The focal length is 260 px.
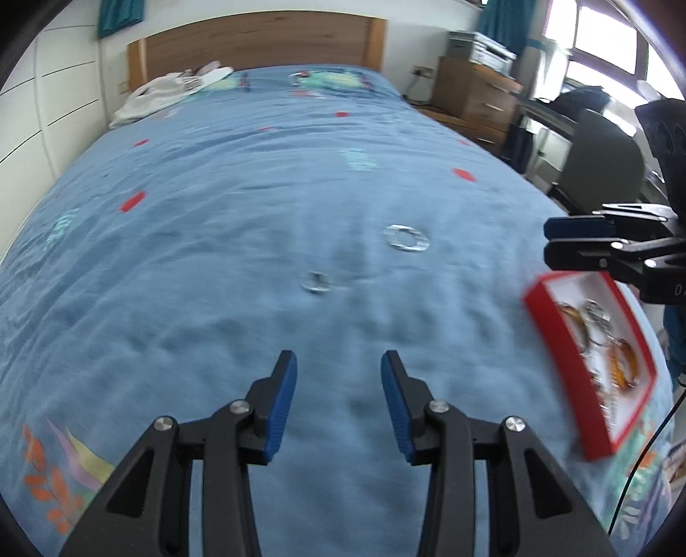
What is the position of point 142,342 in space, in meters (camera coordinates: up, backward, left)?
(-0.042, -0.161, 0.155)

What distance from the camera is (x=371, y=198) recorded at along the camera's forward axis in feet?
1.014

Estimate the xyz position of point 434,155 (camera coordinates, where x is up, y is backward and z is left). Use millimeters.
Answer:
(274, -468, -197)

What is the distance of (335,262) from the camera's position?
0.231m

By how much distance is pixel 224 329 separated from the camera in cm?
17.9

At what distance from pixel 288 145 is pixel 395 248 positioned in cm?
30.1

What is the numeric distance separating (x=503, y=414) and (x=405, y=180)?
0.332 meters

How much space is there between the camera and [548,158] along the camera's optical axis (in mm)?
1258

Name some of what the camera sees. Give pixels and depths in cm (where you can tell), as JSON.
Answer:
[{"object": "blue bedspread", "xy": [215, 266], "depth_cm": 21.4}, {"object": "small ring", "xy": [316, 283]}, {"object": "red box", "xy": [590, 369]}, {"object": "larger silver bangle", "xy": [406, 238]}]

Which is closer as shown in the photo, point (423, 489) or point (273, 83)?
point (423, 489)

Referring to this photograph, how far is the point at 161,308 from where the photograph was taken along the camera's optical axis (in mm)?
182

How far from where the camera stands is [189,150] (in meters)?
0.382

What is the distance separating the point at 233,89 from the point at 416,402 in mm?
1271

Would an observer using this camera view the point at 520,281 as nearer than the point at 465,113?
Yes

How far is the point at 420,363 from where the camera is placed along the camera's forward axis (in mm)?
178

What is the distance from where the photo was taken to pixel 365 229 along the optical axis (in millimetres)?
266

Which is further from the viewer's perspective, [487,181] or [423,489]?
[487,181]

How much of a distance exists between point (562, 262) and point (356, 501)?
0.186 metres
